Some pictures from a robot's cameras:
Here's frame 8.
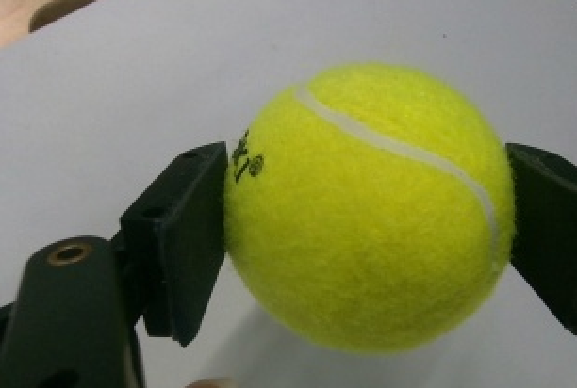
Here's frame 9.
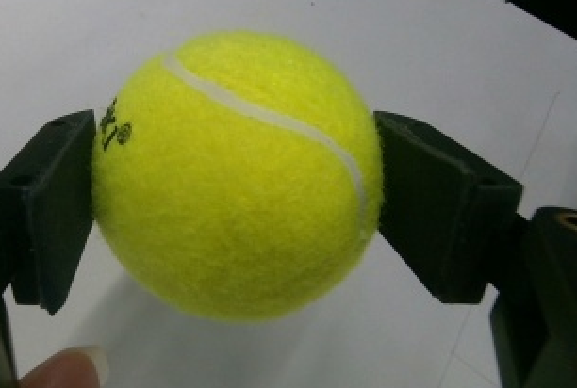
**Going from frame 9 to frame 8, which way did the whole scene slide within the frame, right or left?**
right

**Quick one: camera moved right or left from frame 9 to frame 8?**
left

